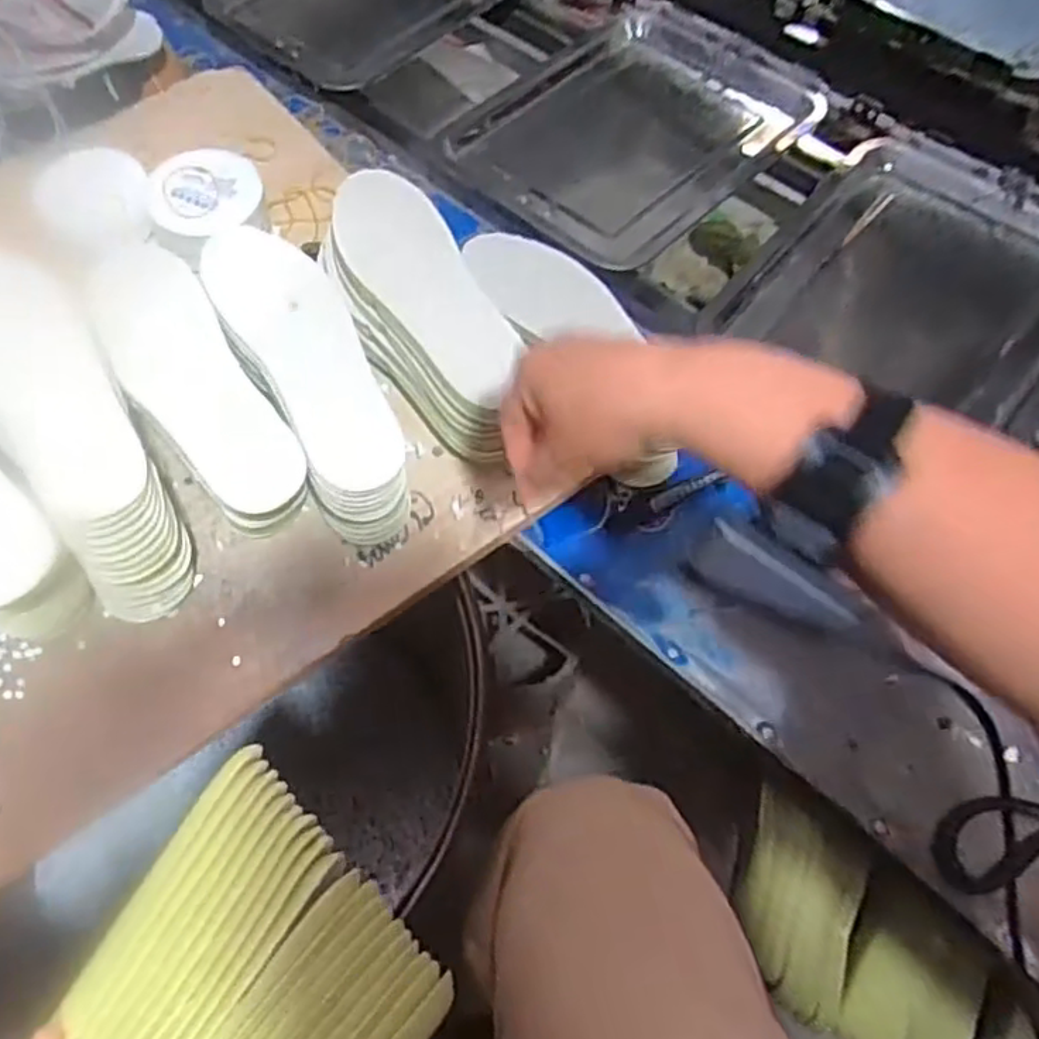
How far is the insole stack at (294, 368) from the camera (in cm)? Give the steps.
Endpoints: (235, 226), (401, 532)
Physical span ~ 26.9 cm
Apparent span = sqrt((401 - 235)**2 + (532 - 226)**2) = 348 px
Focal length ~ 830 px
Depth = focal length * physical span / apparent span = 830 * 26.9 / 348 = 64.2 cm
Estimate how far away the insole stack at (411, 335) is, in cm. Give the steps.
Endpoints: (334, 195), (502, 458)
Physical span ~ 25.6 cm
Apparent span = sqrt((502 - 334)**2 + (458 - 195)**2) = 312 px
Depth = focal length * physical span / apparent span = 830 * 25.6 / 312 = 68.1 cm
